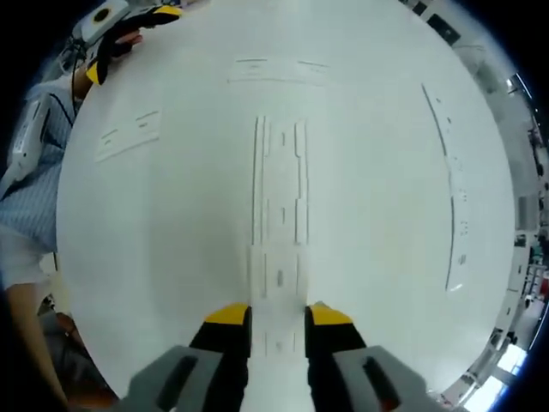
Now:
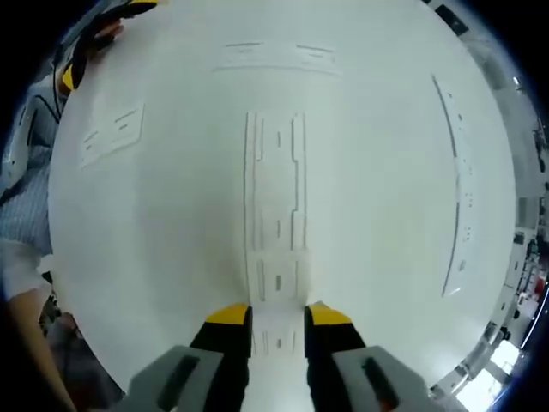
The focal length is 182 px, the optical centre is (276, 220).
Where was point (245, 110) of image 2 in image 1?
[255, 115]
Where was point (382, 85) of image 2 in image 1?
[373, 94]
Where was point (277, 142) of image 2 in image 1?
[282, 142]
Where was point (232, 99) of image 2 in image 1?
[243, 106]
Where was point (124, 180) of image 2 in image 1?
[142, 172]
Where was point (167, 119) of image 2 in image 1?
[186, 121]
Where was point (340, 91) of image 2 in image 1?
[335, 100]
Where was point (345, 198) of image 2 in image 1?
[343, 190]
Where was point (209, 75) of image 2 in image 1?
[224, 85]
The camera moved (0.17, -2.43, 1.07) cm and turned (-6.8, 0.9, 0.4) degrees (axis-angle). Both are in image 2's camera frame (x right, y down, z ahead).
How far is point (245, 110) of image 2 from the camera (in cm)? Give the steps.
Same point in image 1: (255, 115)
Lens distortion: too large to triangulate
Depth by eye ~ 11.0 cm
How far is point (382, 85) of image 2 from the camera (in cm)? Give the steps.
Same point in image 1: (373, 94)
Lens distortion: too large to triangulate
Depth by eye ~ 11.3 cm
